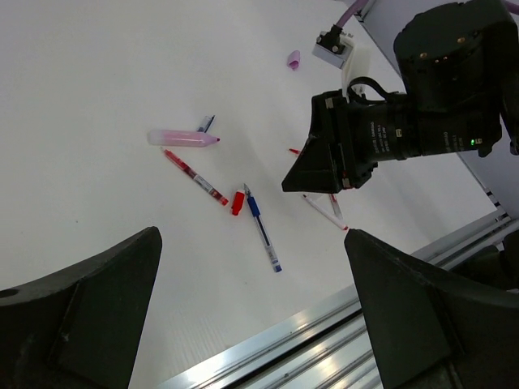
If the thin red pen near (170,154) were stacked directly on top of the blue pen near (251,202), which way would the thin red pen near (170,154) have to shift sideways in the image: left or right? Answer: Right
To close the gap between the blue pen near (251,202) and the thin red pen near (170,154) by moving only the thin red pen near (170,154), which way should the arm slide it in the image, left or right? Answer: Right
